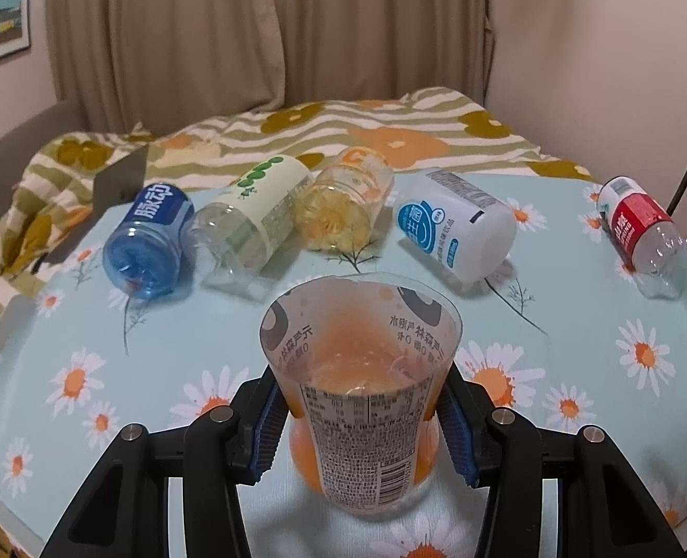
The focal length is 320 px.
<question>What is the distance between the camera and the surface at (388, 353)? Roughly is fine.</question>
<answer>10 centimeters</answer>
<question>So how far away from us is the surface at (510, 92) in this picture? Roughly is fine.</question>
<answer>108 centimeters</answer>
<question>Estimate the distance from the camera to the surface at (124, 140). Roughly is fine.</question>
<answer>119 centimeters</answer>
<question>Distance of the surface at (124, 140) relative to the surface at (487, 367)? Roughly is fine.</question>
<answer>172 centimeters</answer>
